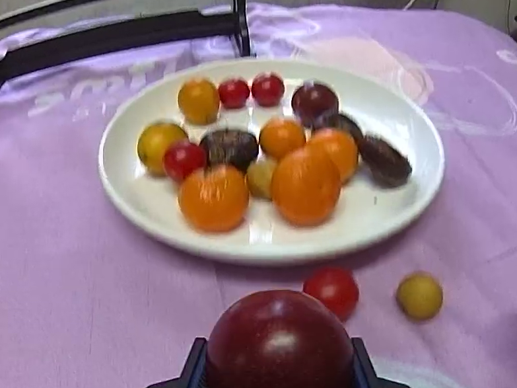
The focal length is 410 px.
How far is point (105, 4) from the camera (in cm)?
86.4
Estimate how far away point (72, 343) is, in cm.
20.8
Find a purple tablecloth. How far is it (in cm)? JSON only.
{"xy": [19, 291], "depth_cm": 22.7}
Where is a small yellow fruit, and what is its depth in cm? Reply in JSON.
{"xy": [420, 296], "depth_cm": 21.2}
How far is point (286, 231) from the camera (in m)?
0.257
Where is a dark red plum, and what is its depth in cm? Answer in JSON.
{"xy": [280, 362], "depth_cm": 9.7}
